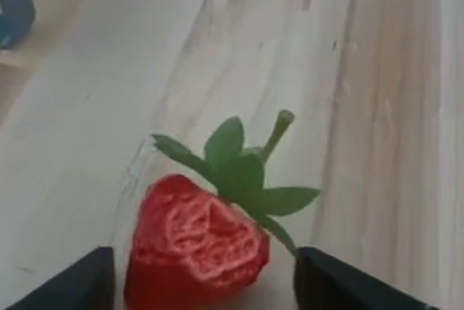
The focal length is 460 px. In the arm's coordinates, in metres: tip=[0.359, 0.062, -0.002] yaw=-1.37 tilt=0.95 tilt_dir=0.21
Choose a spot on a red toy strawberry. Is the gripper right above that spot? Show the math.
Red toy strawberry: at (201, 245)
Going straight down, the gripper lands at: (213, 267)
Error right in the picture ≈ -0.003 m
Error up in the picture ≈ 0.000 m
Picture right, in the arm's axes = (cos(yaw), sin(yaw)) = (cos(-1.37), sin(-1.37)) = (0.199, -0.980)
Picture up, in the arm's axes = (-sin(yaw), cos(yaw)) = (0.980, 0.199)
Move = error right × picture right + error up × picture up = -0.003 × (0.199, -0.980) + 0.000 × (0.980, 0.199) = (-0.001, 0.003) m
New position = tip + move = (0.359, 0.062) + (-0.001, 0.003) = (0.358, 0.065) m
Length of the move = √((-0.001)² + 0.003²) = 0.003 m
Lined up (within 0.02 m)? 0.003 < 0.02, so yes
